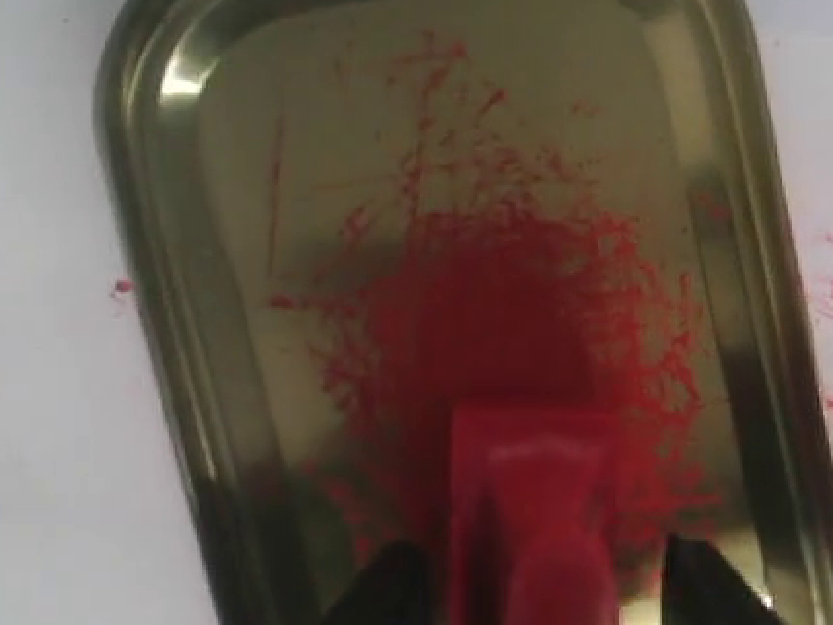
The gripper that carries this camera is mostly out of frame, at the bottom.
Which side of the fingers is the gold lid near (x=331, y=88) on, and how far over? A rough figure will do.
3 centimetres to the left
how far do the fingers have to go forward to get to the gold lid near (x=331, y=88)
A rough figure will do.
4 centimetres
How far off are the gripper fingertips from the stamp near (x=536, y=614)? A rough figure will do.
2 centimetres
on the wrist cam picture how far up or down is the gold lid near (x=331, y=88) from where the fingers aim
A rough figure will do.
6 centimetres up
